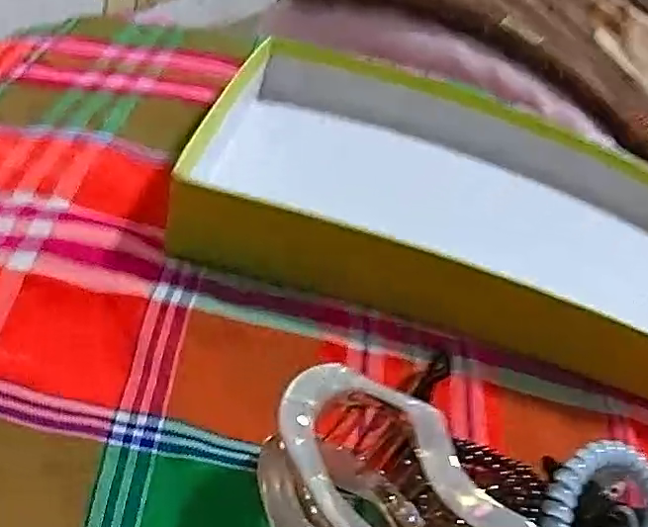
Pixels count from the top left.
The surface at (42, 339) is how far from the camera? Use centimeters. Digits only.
16.9
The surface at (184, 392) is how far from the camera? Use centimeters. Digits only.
16.9
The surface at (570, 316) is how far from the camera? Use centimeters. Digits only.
19.6
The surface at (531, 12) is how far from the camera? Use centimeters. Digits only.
58.3
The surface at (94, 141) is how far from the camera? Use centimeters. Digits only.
25.1
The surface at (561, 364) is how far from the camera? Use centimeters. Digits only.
21.3
